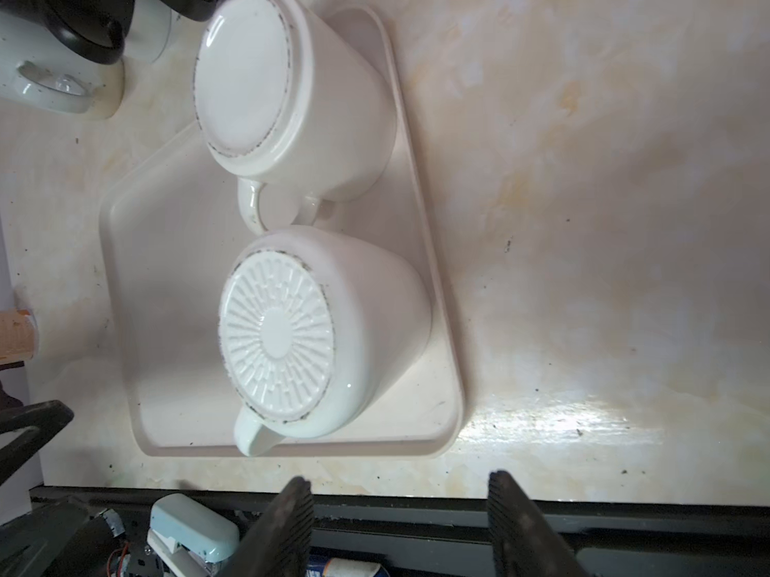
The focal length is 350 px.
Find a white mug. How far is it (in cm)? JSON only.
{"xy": [325, 303], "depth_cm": 13.8}
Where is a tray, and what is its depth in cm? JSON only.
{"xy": [173, 230], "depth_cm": 33.6}
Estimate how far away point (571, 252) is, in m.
0.177
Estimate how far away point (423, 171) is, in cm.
21.2
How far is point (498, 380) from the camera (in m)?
0.198
